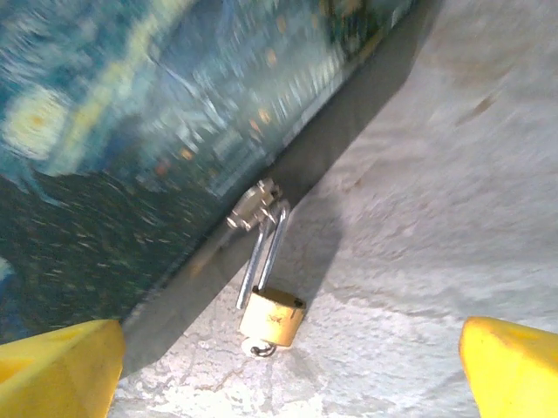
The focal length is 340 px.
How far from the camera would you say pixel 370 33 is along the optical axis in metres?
0.119

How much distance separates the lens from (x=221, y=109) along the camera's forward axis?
126 mm

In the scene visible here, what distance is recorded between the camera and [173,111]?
0.129 m

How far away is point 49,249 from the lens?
0.130m

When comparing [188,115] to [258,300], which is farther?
[258,300]

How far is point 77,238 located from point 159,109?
0.190 ft

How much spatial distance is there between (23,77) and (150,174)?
0.077m

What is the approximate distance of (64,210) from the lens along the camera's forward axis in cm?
13.1

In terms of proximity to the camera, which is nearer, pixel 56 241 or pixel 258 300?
pixel 56 241

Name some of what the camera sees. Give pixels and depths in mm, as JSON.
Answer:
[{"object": "painted box", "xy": [105, 131], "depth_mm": 133}, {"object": "padlock", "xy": [272, 318], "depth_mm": 176}]

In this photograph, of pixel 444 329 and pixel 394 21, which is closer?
pixel 394 21

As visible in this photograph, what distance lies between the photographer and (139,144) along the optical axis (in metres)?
0.129

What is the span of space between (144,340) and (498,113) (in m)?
0.216

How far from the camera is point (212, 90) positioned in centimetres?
12.8

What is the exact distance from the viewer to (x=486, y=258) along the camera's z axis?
17.9 cm

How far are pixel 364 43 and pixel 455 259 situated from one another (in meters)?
0.124

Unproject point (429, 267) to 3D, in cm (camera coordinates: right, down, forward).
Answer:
(7.9, 3.1, 18.4)

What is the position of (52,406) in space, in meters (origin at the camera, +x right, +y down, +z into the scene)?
(-0.046, 0.040, 0.068)
